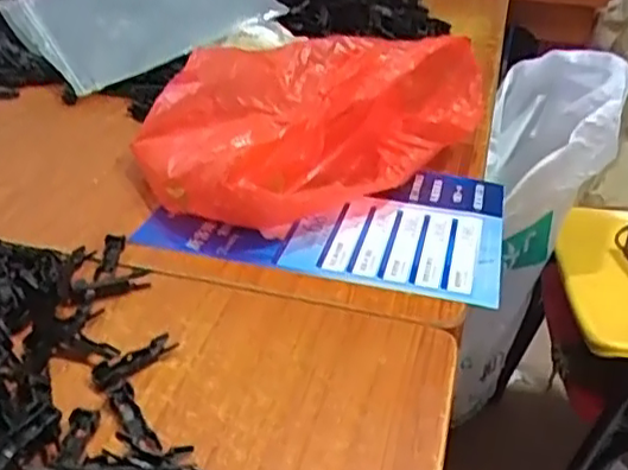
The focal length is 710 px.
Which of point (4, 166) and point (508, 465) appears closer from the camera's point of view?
point (4, 166)

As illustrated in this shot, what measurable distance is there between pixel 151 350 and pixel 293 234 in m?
0.176

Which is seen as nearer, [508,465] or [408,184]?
[408,184]

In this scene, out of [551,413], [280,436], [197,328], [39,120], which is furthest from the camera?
[551,413]

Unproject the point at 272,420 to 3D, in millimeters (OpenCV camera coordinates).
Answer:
(-24, 105, 404)

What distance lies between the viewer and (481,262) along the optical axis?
0.555 m

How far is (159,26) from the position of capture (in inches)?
36.78

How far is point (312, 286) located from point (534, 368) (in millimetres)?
898

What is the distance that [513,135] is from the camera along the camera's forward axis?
1165mm

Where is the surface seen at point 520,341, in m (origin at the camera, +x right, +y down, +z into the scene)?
(0.331, 0.170, 1.148)

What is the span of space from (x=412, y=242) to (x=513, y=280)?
46.0 cm

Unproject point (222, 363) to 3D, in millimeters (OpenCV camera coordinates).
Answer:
(-57, 80, 444)

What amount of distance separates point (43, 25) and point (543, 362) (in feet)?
3.201

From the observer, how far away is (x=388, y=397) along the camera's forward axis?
0.424 meters

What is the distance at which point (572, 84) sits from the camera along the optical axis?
1005mm

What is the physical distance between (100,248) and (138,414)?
179mm

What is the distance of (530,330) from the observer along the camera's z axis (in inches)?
44.67

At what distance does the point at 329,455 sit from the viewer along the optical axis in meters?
0.386

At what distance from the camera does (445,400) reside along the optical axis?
424mm

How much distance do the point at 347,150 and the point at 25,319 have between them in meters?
0.321

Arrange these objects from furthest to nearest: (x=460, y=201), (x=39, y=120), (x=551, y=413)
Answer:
(x=551, y=413), (x=39, y=120), (x=460, y=201)

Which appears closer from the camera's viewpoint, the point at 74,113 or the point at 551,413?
the point at 74,113

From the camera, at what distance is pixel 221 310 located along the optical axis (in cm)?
48.5
